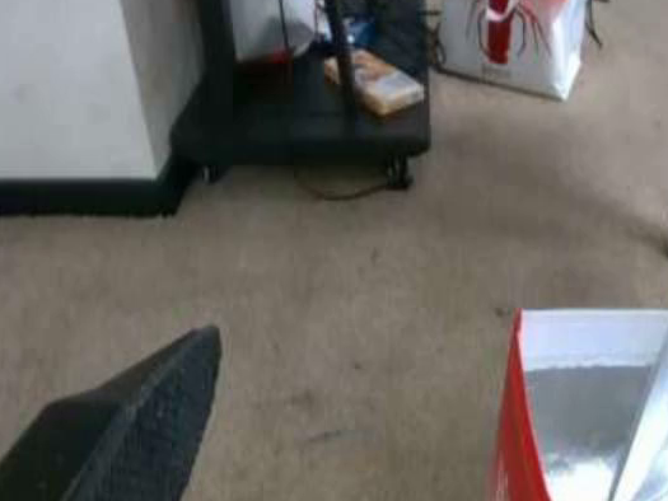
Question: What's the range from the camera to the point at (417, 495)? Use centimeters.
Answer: approx. 61.4 cm

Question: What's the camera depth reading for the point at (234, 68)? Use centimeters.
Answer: approx. 104.8 cm

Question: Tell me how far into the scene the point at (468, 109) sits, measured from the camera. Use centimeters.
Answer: approx. 124.0 cm

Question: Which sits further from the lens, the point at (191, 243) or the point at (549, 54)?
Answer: the point at (549, 54)

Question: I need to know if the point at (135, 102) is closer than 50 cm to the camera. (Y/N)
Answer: N

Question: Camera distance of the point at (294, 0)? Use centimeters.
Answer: approx. 109.8 cm

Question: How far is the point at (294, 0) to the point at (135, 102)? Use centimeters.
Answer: approx. 30.8 cm

